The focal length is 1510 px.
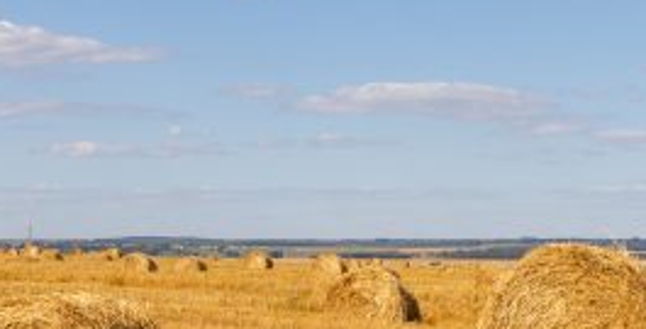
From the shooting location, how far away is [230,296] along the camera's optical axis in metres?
29.4

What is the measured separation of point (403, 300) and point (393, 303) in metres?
0.32

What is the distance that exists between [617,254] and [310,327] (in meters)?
5.72

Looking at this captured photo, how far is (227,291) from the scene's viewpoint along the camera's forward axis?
3232cm

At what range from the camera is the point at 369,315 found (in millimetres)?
25965

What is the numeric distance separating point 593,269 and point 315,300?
996cm

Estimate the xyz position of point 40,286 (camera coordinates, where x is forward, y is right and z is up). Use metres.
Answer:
(30.15, -5.51, -2.38)

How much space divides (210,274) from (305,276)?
249cm

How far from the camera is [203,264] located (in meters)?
45.6

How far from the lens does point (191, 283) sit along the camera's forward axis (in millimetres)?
35559

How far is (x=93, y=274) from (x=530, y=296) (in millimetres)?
20896

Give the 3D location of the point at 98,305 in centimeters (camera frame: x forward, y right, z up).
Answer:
(1293, -188, -119)

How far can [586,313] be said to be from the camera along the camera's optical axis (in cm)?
1734

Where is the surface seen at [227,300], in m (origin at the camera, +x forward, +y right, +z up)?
(27.53, -1.70, -2.46)

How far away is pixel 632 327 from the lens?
17088 mm

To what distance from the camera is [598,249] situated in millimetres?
18140

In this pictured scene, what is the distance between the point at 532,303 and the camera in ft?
57.7

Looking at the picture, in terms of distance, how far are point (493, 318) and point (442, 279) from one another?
82.8ft
